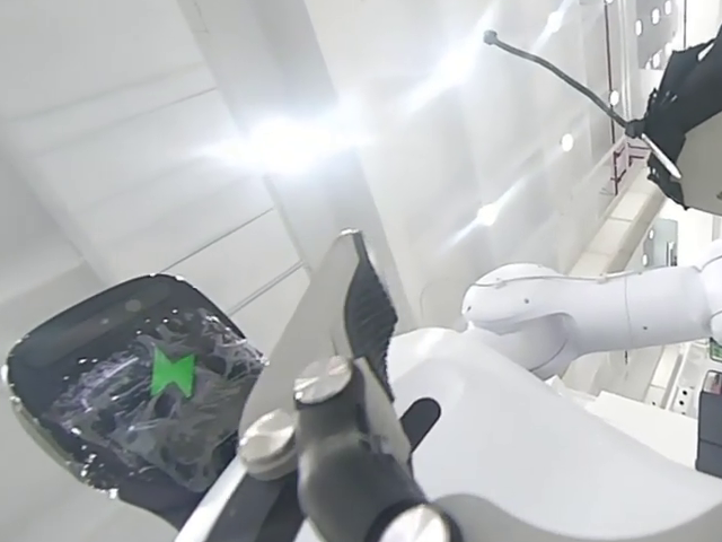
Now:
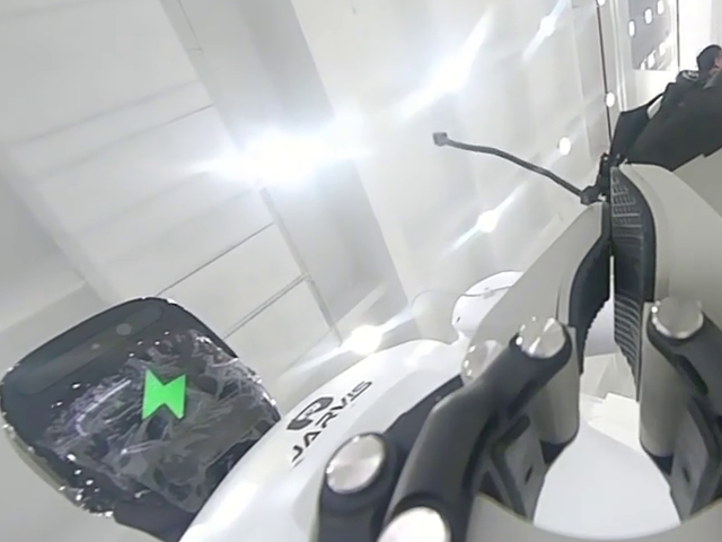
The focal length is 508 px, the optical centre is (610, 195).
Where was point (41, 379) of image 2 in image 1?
[50, 353]
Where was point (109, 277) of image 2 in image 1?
[108, 256]
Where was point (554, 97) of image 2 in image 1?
[559, 93]
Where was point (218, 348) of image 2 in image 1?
[227, 328]
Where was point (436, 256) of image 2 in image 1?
[435, 248]
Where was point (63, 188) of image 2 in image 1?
[65, 165]
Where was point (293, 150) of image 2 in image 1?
[296, 137]
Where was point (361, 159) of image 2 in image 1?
[364, 148]
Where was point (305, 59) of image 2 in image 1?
[311, 45]
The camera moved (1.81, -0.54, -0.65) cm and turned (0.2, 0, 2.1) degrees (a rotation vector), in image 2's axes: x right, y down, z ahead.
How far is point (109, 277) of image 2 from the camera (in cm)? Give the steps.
Same point in image 1: (108, 256)
Lens distortion: small
Without the rotation = (108, 256) rotated by (-0.2, 0, -2.1) degrees = (110, 276)
Shift in x = 110 − 109 = 1 px, too small to triangulate
Depth by eye ≈ 373.8 cm
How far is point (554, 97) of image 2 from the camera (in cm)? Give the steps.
Same point in image 1: (559, 93)
Lens distortion: small
Without the rotation = (559, 93) rotated by (-0.2, 0, -2.1) degrees = (555, 97)
Shift in x = 555 − 554 = 1 px, too small to triangulate
Depth by eye ≈ 695.9 cm
